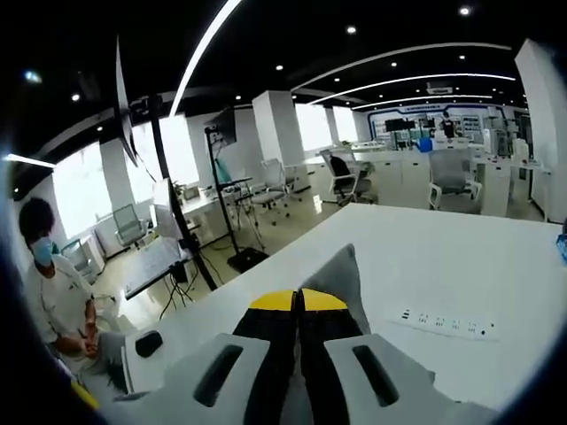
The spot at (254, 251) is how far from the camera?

2.043 m.

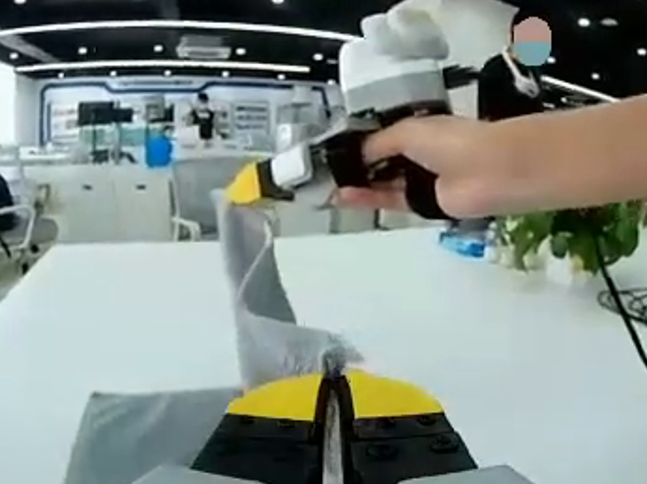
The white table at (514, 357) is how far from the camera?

0.544 m.

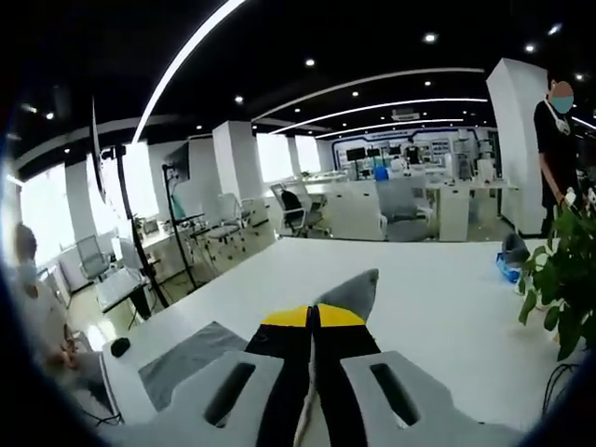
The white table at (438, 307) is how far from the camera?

0.414 m.

